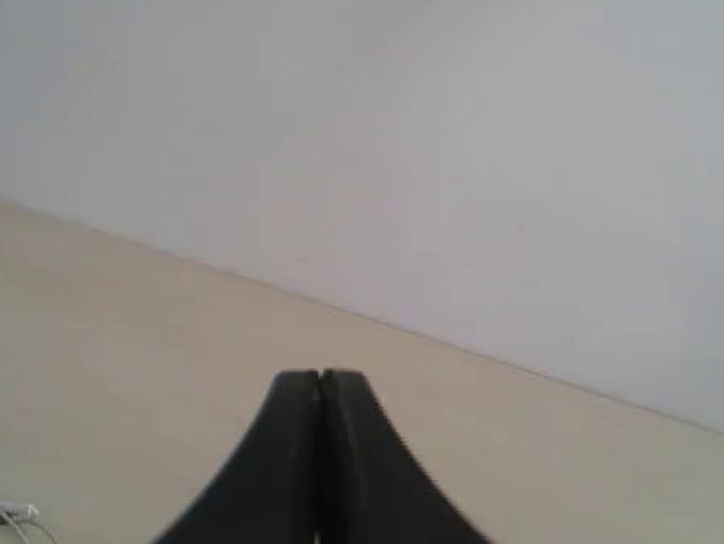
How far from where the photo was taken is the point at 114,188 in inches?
26.21

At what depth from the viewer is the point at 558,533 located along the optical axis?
52.4 cm

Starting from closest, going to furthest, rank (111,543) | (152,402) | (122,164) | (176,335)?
(111,543) < (152,402) < (176,335) < (122,164)

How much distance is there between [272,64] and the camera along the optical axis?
61.4 centimetres

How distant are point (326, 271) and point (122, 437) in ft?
0.89

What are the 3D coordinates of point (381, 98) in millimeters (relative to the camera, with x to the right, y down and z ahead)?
(15, -139, 623)

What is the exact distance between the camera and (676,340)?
71.2cm

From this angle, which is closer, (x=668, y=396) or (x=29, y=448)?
(x=29, y=448)

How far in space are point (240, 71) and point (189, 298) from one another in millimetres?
188

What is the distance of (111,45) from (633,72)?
0.41 m

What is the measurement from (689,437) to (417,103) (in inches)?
14.79

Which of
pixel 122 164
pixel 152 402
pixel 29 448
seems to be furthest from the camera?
pixel 122 164

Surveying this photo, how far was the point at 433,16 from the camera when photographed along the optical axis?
595mm

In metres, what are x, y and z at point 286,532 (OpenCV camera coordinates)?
(-0.007, 0.024, 0.076)

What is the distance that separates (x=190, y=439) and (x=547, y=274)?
34.8 cm

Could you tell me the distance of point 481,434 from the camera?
1.966 feet

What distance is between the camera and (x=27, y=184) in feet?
2.19

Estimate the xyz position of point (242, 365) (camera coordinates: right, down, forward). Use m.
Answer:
(-0.087, 0.067, 0.572)

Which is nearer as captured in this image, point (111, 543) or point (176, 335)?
point (111, 543)

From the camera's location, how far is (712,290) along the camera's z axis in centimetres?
69.1

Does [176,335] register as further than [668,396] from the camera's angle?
No

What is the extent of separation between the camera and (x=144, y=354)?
542mm

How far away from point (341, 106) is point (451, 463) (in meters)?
0.28
